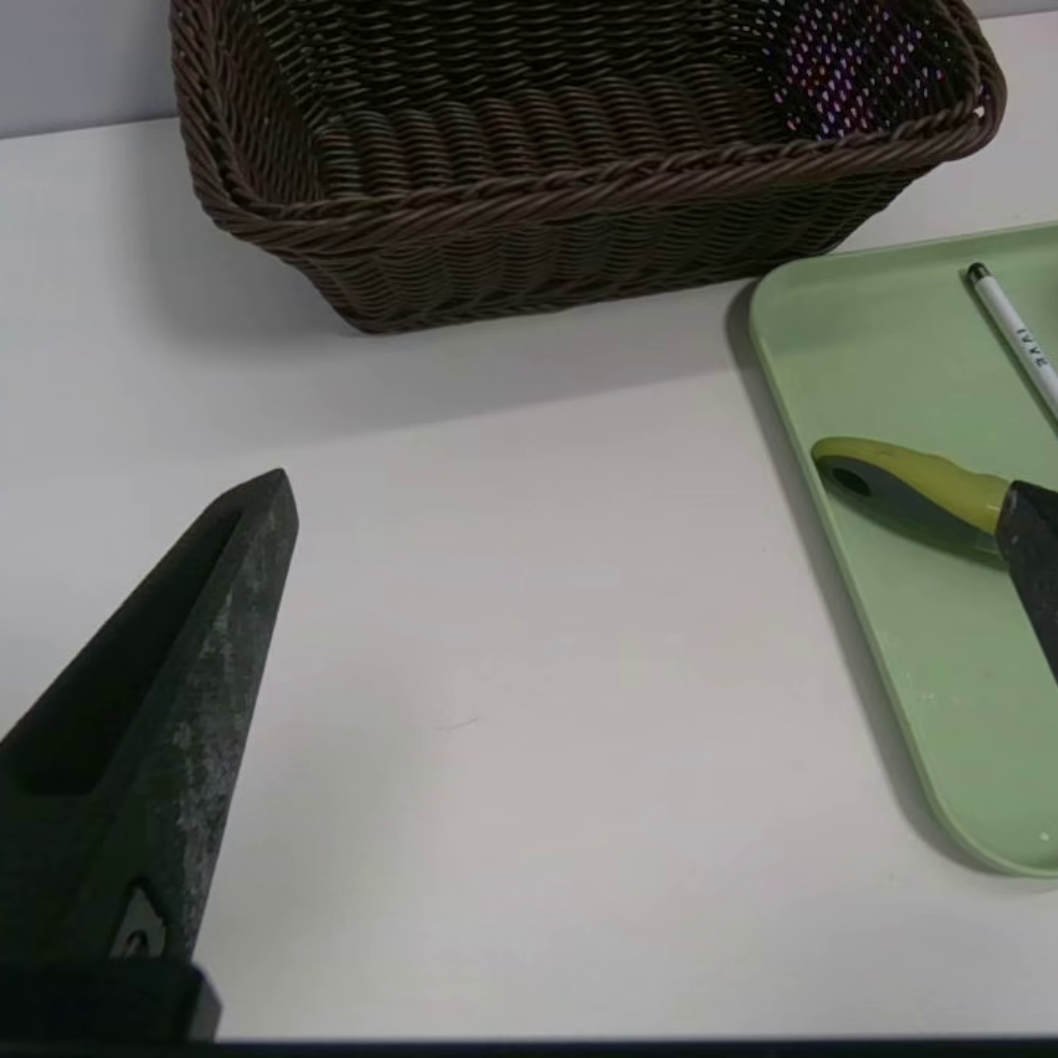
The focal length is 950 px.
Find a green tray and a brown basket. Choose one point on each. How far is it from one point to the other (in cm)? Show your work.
Green tray: at (889, 369), depth ≈ 40.7 cm
Brown basket: at (550, 203), depth ≈ 31.8 cm
Gap in the image plane ≈ 14.9 cm
Depth gap = 40.7 − 31.8 = 8.9 cm
Distance = √(gap in the image plane² + depth gap²) = √(14.9² + 8.9²) = 17.4 cm
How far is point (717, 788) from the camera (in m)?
0.323
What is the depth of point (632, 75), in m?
0.479
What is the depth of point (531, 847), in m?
0.314
